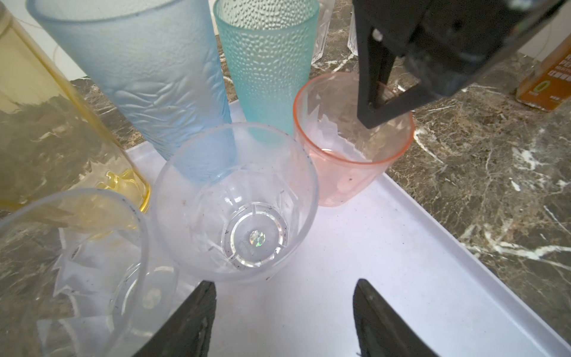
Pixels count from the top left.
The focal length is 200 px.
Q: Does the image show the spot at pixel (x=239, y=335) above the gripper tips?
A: no
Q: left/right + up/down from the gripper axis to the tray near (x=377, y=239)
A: right 3.3 in, down 1.4 in
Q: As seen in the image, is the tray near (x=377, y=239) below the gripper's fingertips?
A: no
